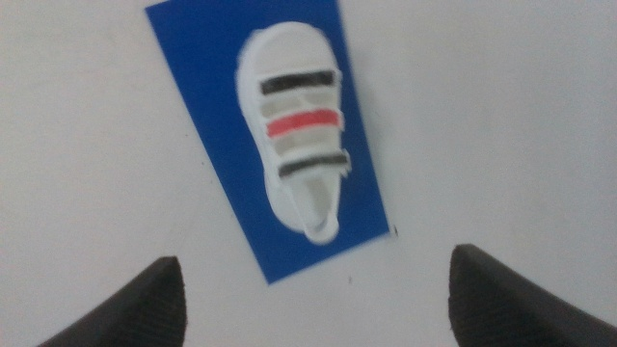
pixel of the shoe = 296,135
